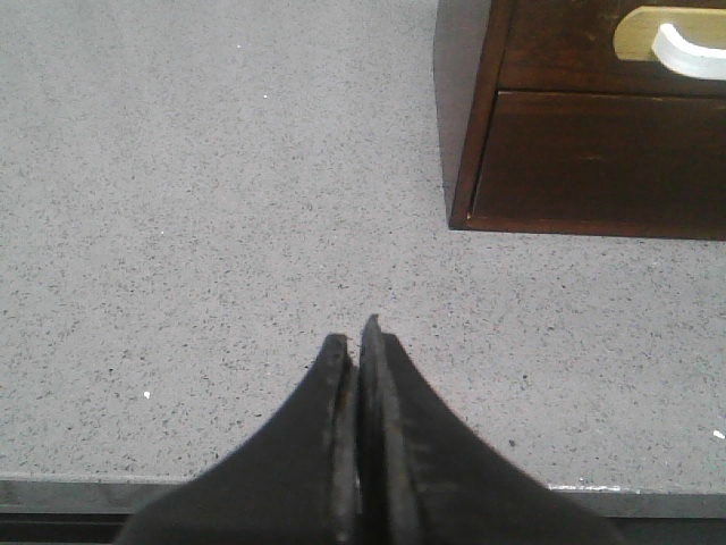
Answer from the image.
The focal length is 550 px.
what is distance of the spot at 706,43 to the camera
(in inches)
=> 11.5
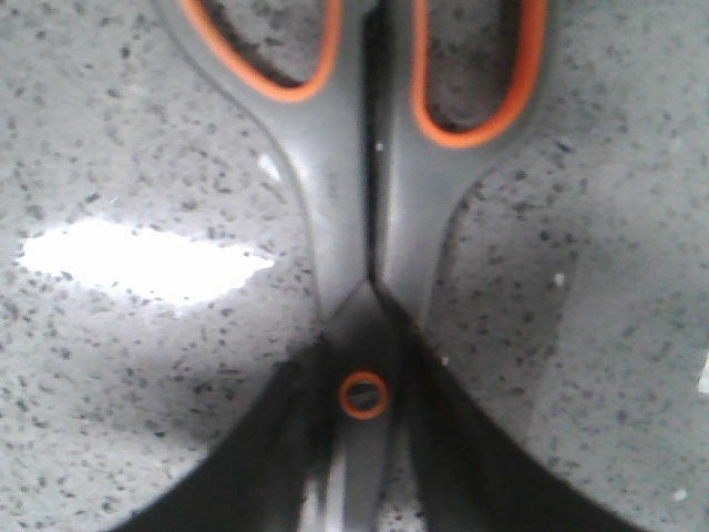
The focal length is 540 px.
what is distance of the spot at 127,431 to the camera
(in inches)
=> 5.0
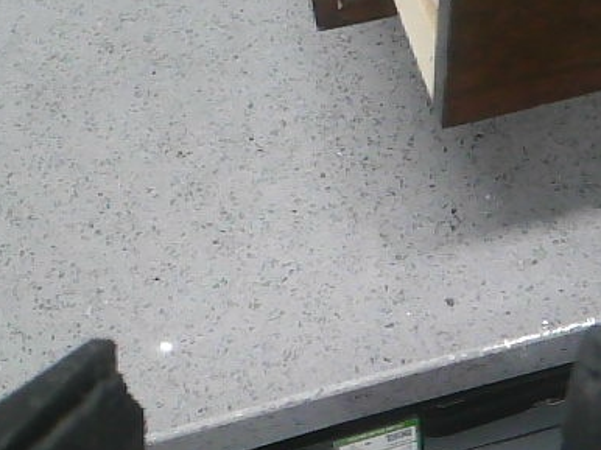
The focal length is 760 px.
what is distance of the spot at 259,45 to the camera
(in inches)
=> 15.2
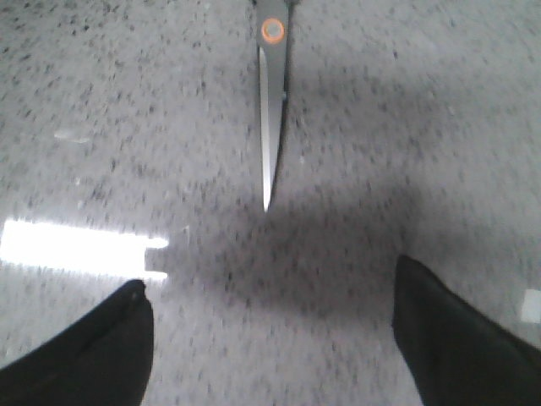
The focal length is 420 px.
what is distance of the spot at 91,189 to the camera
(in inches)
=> 7.7
